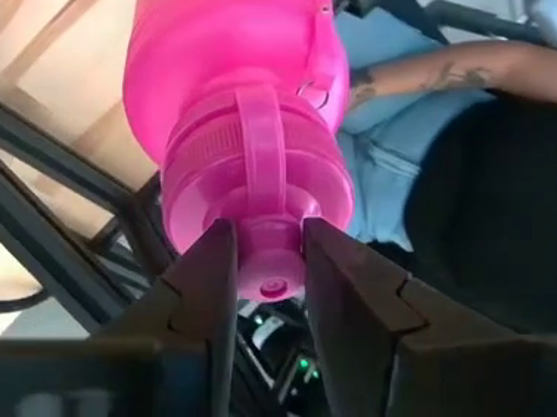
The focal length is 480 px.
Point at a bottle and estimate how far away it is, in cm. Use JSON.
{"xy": [226, 49], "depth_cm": 13.3}
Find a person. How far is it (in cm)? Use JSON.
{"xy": [520, 139], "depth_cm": 60.6}
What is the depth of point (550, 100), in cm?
60.6
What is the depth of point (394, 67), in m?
0.664
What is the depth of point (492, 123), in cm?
64.7
